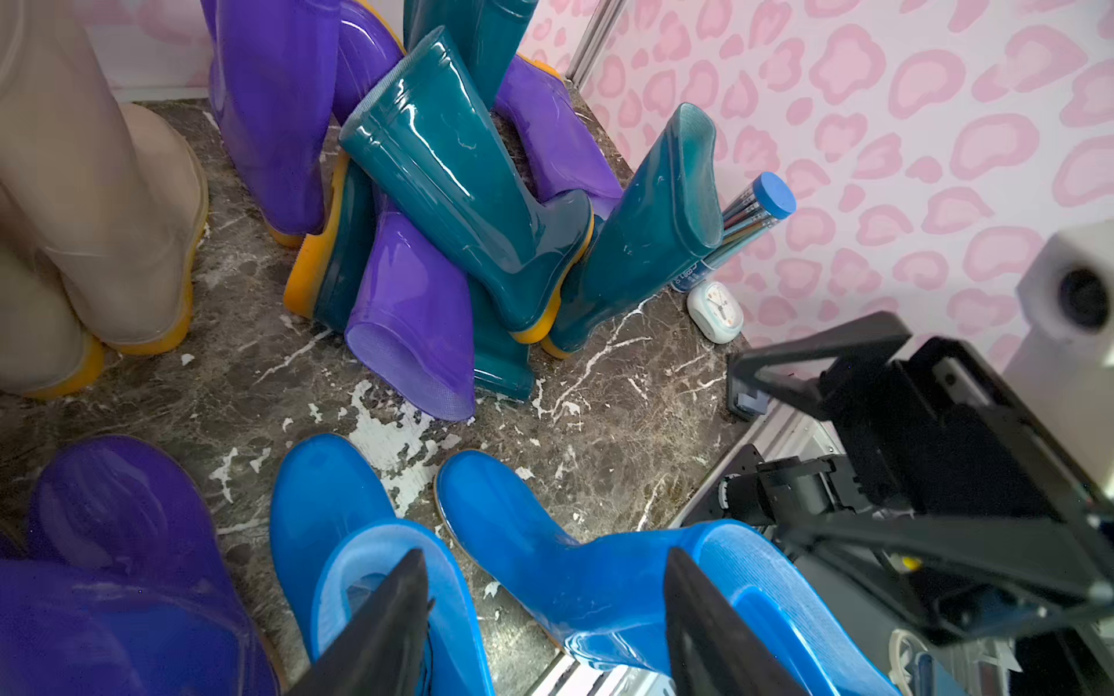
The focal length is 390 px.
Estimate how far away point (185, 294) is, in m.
0.349
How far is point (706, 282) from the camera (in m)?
0.683
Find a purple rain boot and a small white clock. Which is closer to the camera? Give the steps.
Purple rain boot: pixel (570, 165), depth ≈ 58.5 cm
Small white clock: pixel (713, 308), depth ≈ 67.1 cm
Depths: 58.5 < 67.1
Closer: purple rain boot
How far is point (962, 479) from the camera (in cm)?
16.3
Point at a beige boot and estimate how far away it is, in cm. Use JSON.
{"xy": [102, 175], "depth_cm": 21.6}
